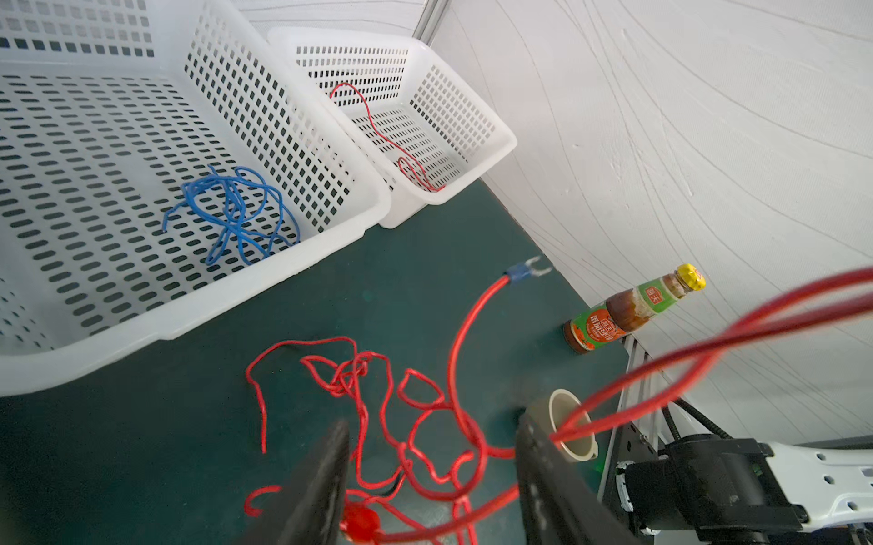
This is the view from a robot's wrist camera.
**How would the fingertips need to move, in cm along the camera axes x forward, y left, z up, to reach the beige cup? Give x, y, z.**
(22.9, -12.7, -9.8)

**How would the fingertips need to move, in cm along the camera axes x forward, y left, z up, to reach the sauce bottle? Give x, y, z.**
(33.0, -27.5, -1.2)

